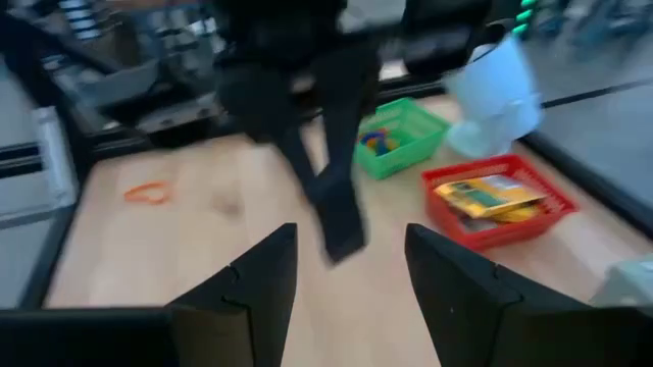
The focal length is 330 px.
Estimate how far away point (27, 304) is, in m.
0.371
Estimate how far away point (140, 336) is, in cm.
3.5
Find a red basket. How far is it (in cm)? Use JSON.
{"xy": [508, 164], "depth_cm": 46.2}
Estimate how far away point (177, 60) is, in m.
0.149
